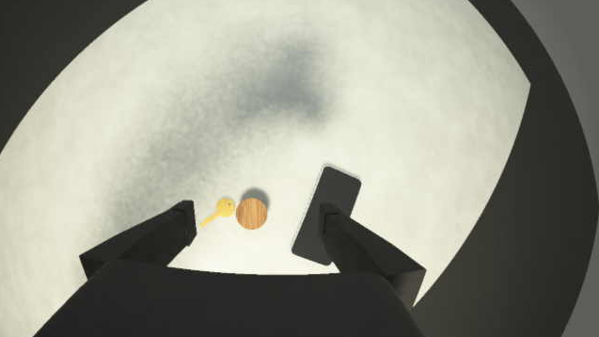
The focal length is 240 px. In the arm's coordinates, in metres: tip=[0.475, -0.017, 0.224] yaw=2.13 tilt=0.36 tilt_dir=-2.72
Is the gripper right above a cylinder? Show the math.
Cylinder: at (251, 214)
Where the gripper would land: (258, 212)
Gap right in the picture ≈ -0.009 m
Gap up in the picture ≈ -0.003 m
Picture right, in the arm's axes = (cos(yaw), sin(yaw)) = (cos(2.13), sin(2.13)) = (-0.531, 0.848)
Picture up, in the arm's axes = (-sin(yaw), cos(yaw)) = (-0.848, -0.531)
Move = gap right × picture right + gap up × picture up = -0.009 × (-0.531, 0.848) + (-0.003) × (-0.848, -0.531) = (0.007, -0.006) m
Goal = tip + move = (0.475, -0.017) + (0.007, -0.006) = (0.482, -0.023) m
Length of the move = √(0.007² + (-0.006)²) = 0.009 m
Lined up (within 0.02 m)? 0.009 < 0.02, so yes
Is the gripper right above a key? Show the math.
Key: at (221, 210)
Where the gripper would land: (258, 212)
Gap right in the picture ≈ -0.053 m
Gap up in the picture ≈ 0.000 m
Picture right, in the arm's axes = (cos(yaw), sin(yaw)) = (cos(2.13), sin(2.13)) = (-0.531, 0.848)
Picture up, in the arm's axes = (-sin(yaw), cos(yaw)) = (-0.848, -0.531)
Move = gap right × picture right + gap up × picture up = -0.053 × (-0.531, 0.848) + 0.000 × (-0.848, -0.531) = (0.028, -0.045) m
Goal = tip + move = (0.475, -0.017) + (0.028, -0.045) = (0.503, -0.062) m
Length of the move = √(0.028² + (-0.045)²) = 0.053 m
Lined up (within 0.02 m)? 0.053 ≥ 0.02, so no
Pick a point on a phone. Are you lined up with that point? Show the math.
Phone: at (323, 190)
Where the gripper would land: (258, 212)
Gap right in the picture ≈ 0.093 m
Gap up in the picture ≈ 0.030 m
Picture right, in the arm's axes = (cos(yaw), sin(yaw)) = (cos(2.13), sin(2.13)) = (-0.531, 0.848)
Picture up, in the arm's axes = (-sin(yaw), cos(yaw)) = (-0.848, -0.531)
Move = gap right × picture right + gap up × picture up = 0.093 × (-0.531, 0.848) + 0.030 × (-0.848, -0.531) = (-0.075, 0.063) m
Goal = tip + move = (0.475, -0.017) + (-0.075, 0.063) = (0.400, 0.046) m
Length of the move = √((-0.075)² + 0.063²) = 0.098 m
Lined up (within 0.02 m)? 0.098 ≥ 0.02, so no
